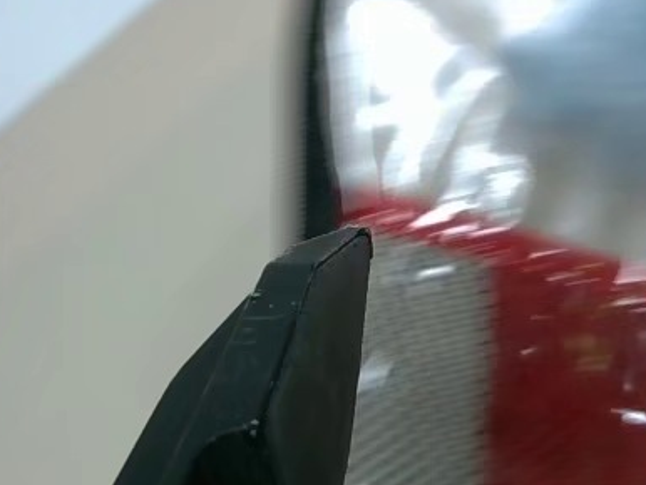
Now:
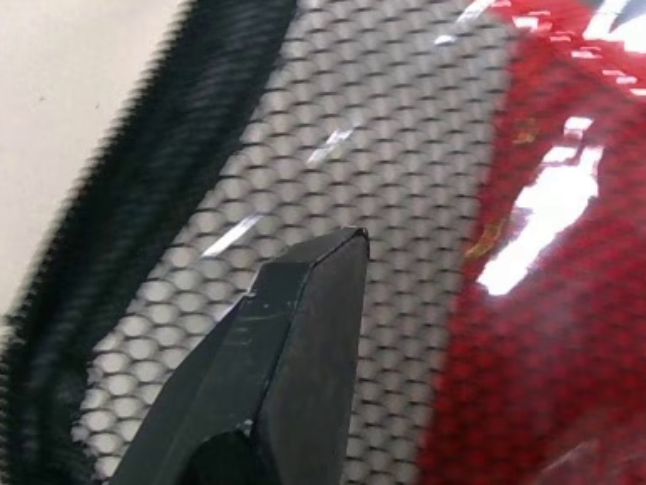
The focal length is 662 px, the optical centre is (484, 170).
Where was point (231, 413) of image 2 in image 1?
on the gripper
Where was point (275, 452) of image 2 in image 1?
on the gripper
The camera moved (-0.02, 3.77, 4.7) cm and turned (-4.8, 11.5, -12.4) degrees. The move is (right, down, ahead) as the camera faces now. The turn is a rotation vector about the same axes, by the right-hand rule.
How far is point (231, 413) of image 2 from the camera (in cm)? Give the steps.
Match in image 1: it moves with the camera, so can't triangulate
Depth ≈ 6.1 cm
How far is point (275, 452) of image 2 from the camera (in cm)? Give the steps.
Match in image 1: it moves with the camera, so can't triangulate
Depth ≈ 6.2 cm
